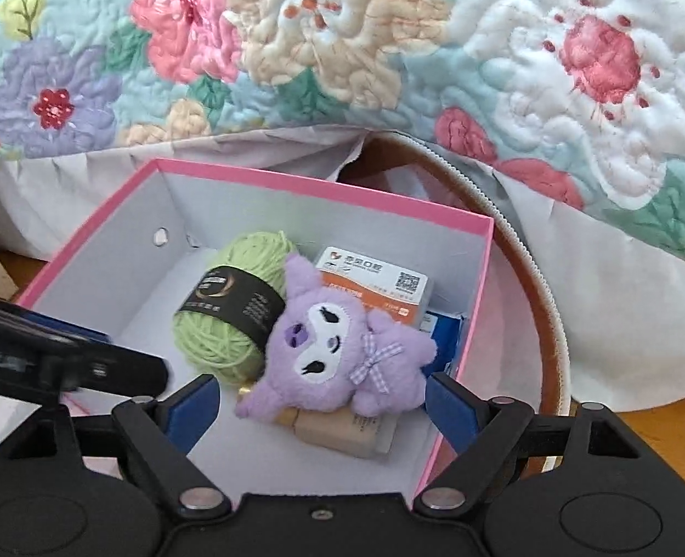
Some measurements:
Operator: Which sits further from the lens, pixel (621, 16) or pixel (301, 68)?
(1) pixel (621, 16)
(2) pixel (301, 68)
Robot: 2
Operator: What depth does the camera see pixel (626, 43) at?
(1) 121 millimeters
(2) 253 millimeters
Robot: 1
Operator: Distance between pixel (66, 223) and pixel (626, 43) please
(1) 1878 millimeters
(2) 500 millimeters
(3) 969 millimeters
Robot: 2
Operator: What depth would a depth sensor at the camera report for pixel (351, 97)?
(1) 117 millimeters
(2) 256 millimeters
(3) 173 millimeters
(4) 79 millimeters
Robot: 2
Operator: For pixel (550, 0) and pixel (66, 223), which is farther from the camera?
(1) pixel (550, 0)
(2) pixel (66, 223)
Robot: 2
Operator: the depth at pixel (78, 280)?
(1) 129 millimeters
(2) 271 millimeters
Robot: 2
